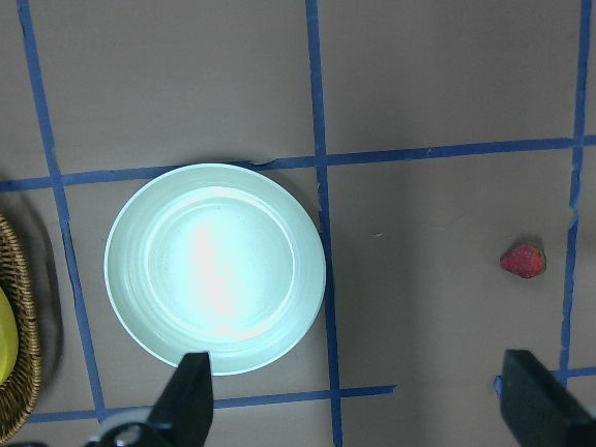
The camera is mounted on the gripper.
Please estimate the fingertips' distance from the plate at 214,269. Roughly is fine.
The plate at 214,269 is 314 millimeters away.
How far does the red strawberry at 525,261 lie from the point of view of this shot? Roughly is fine.
I'd estimate 446 millimeters.
lateral offset of the red strawberry at 525,261 from the gripper fingers? Roughly is fine.
170 millimeters right to line up with the red strawberry at 525,261.
